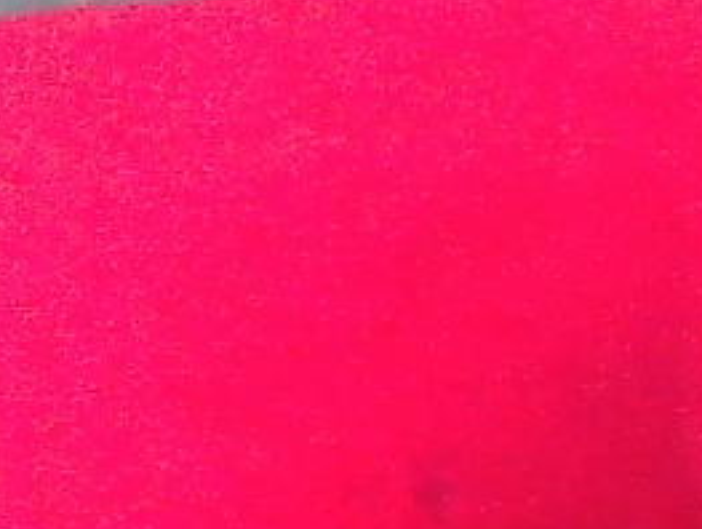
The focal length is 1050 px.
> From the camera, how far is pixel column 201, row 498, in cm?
13.1 cm
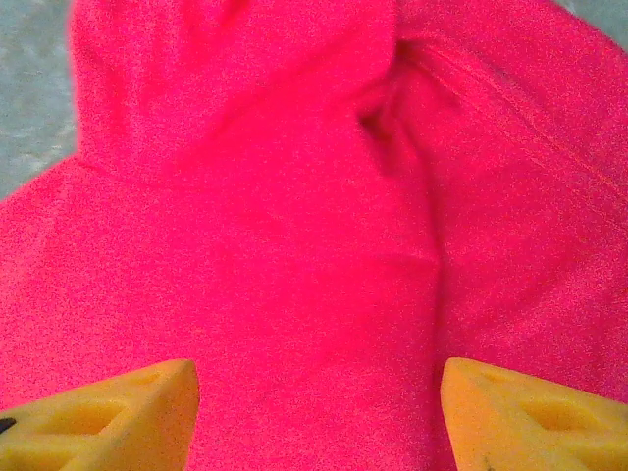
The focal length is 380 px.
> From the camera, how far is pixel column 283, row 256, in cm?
16.3 cm
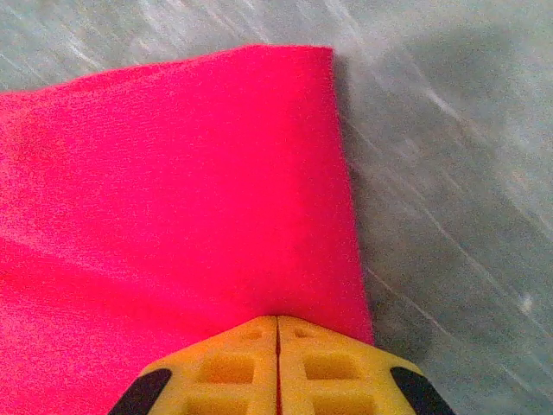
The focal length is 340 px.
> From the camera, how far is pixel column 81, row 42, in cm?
9.2 cm
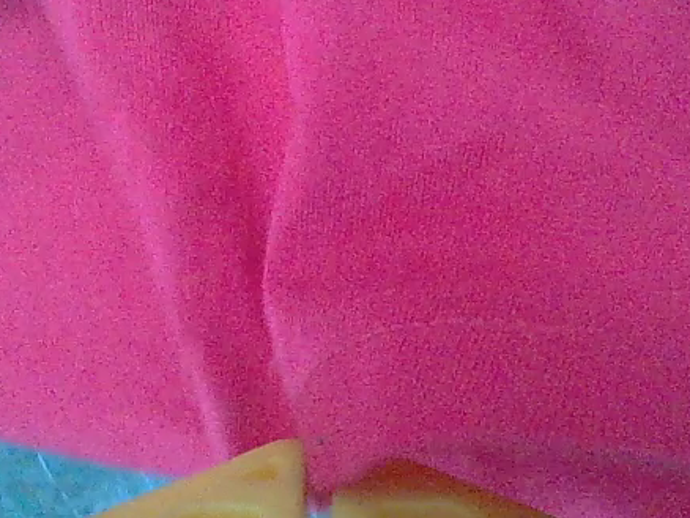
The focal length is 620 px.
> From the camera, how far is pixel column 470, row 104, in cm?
10.3 cm
